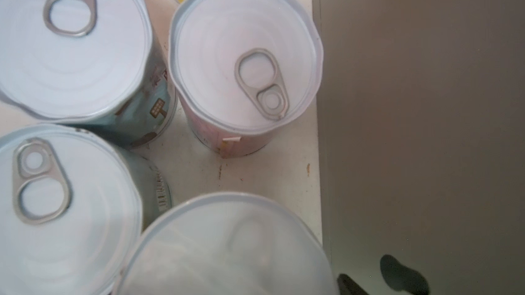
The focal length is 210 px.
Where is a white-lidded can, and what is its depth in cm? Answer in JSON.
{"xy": [246, 51], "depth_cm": 10.0}
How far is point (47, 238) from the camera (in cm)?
8.5
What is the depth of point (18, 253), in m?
0.083
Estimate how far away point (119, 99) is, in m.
0.093
